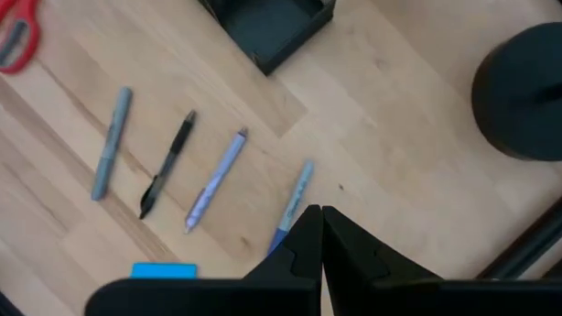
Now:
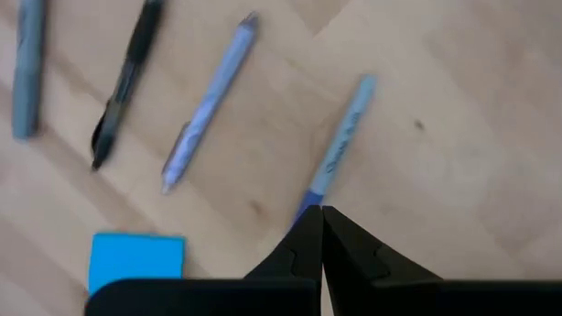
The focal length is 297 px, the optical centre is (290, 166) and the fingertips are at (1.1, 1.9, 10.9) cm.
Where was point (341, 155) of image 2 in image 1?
[296, 206]
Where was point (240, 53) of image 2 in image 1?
[237, 148]
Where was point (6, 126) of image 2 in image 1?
[85, 193]
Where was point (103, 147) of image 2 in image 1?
[148, 205]
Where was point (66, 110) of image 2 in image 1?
[126, 182]
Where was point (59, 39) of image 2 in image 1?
[129, 140]
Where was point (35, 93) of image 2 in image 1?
[109, 172]
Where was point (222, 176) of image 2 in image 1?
[223, 221]
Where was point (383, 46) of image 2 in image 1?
[317, 144]
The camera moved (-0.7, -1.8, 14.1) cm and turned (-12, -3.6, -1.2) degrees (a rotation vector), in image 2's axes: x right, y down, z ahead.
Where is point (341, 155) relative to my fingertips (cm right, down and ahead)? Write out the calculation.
Same point in image 1: (296, 206)
Lens distortion: small
Corrected for the turn = (296, 206) rotated by (12, 3.6, 1.2) degrees = (315, 144)
Disparity in x = 315 - 341 = -26 px
Pixels from centre = 315 - 290 = 25 px
Depth = (focal length × move right - pixels from centre × move ahead) / disparity = (297 × (-0.7) - 25 × 14.1) / (-26) = (-207.9 - 352.5) / (-26) = -560.4 / (-26) = 21.6 cm
Right of the camera = (x - centre x) × depth / focal length = (341 - 290) × 21.6 / 297 = 3.7 cm
Down from the camera = (y - centre y) × depth / focal length = (155 - 166) × 21.6 / 297 = -0.8 cm
Offset = (right, down, depth) - fingertips = (3.7, -0.8, 21.6) - (1.1, 1.9, 10.9) = (2.6, -2.7, 10.7) cm
Between the fingers? no
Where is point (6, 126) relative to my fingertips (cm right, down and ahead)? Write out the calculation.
Same point in image 1: (85, 193)
Lens distortion: small
Corrected for the turn = (85, 193) rotated by (12, 3.6, 1.2) degrees = (111, 127)
Disparity in x = 111 - 6 = 105 px
Pixels from centre = 111 - 290 = -179 px
Depth = (focal length × move right - pixels from centre × move ahead) / disparity = (297 × (-0.7) - (-179) × 14.1) / 105 = (-207.9 - (-2523.9)) / 105 = 2316 / 105 = 22.1 cm
Right of the camera ≈ -21.4 cm
Down from the camera ≈ -3.0 cm
Offset = (right, down, depth) - fingertips = (-21.4, -3.0, 22.1) - (1.1, 1.9, 10.9) = (-22.5, -4.9, 11.2) cm
Between the fingers? no
